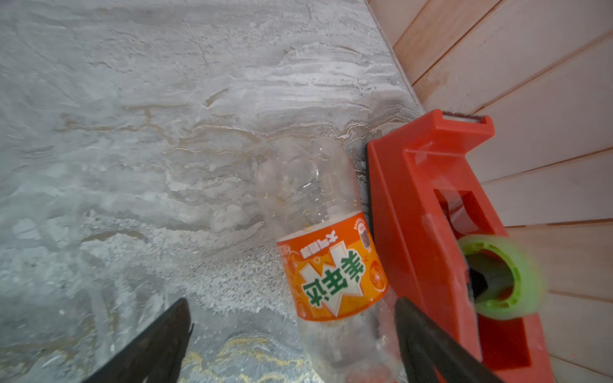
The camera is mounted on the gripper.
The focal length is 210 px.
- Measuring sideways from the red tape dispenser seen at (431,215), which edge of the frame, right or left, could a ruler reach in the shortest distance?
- Right.
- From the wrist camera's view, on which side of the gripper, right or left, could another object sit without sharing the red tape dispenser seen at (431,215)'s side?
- Left.
